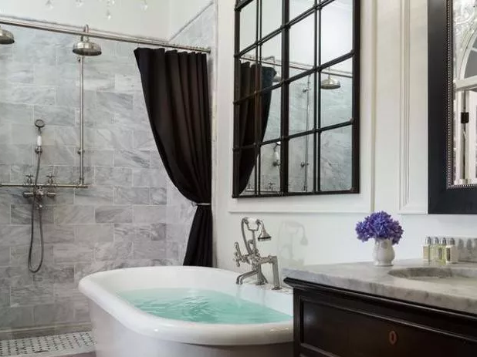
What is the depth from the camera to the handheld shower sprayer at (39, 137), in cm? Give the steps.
Edge pixels: (39, 118), (40, 152)
Actual span across the line of sight ~ 27.0 cm
Apparent span = sqrt((40 - 39)**2 + (152 - 118)**2) = 34 px
Focal length ~ 520 px
Distance from the camera = focal length * actual span / apparent span = 520 * 27.0 / 34 = 412.9 cm
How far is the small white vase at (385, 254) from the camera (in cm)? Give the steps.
Edge pixels: (384, 239), (384, 266)
Actual span across the line of sight ~ 9.2 cm
Apparent span = 266 - 239 = 27 px
Distance from the camera = focal length * actual span / apparent span = 520 * 9.2 / 27 = 177.2 cm
